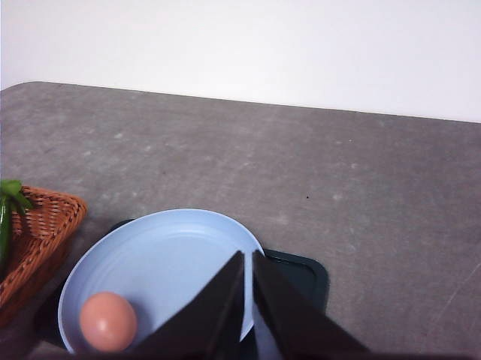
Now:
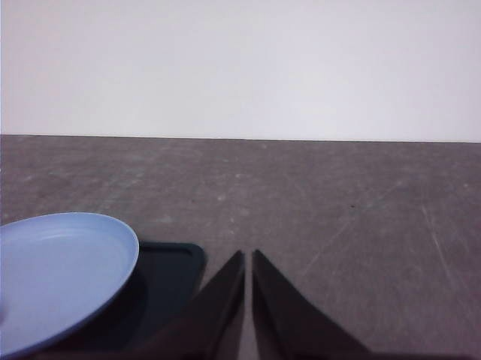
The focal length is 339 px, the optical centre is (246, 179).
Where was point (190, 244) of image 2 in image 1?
[311, 259]
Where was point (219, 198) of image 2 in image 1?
[334, 196]
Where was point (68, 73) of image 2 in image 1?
[178, 31]
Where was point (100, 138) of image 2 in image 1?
[206, 100]
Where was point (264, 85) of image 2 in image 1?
[393, 53]
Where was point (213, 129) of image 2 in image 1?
[323, 98]
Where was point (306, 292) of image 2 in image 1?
[441, 344]
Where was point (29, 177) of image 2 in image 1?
[148, 147]
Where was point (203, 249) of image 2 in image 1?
[324, 267]
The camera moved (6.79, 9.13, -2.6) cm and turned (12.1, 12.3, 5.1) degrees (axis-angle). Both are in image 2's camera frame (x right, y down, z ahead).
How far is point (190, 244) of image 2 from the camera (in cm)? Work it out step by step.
Same point in image 1: (311, 259)
Lens distortion: small
With the camera's turn undone = (311, 259) rotated by (-12.1, -12.3, -5.1) degrees = (250, 334)
Shift in y = 334 - 244 = 90 px
Pixels from centre = 334 - 179 = 155 px
Depth = (focal length * move down - pixels from centre * move ahead) / shift = (339 * 9.13 - 155 * (-2.6)) / 90 = (3095.07 - (-403)) / 90 = 3498.07 / 90 = 38.9 cm
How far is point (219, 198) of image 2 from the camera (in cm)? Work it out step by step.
Same point in image 1: (334, 196)
Lens distortion: small
With the camera's turn undone = (334, 196) rotated by (-12.1, -12.3, -5.1) degrees = (265, 263)
Shift in y = 263 - 198 = 65 px
Pixels from centre = 263 - 179 = 84 px
Depth = (focal length * move down - pixels from centre * move ahead) / shift = (339 * 9.13 - 84 * (-2.6)) / 65 = (3095.07 - (-218.4)) / 65 = 3313.47 / 65 = 51.0 cm
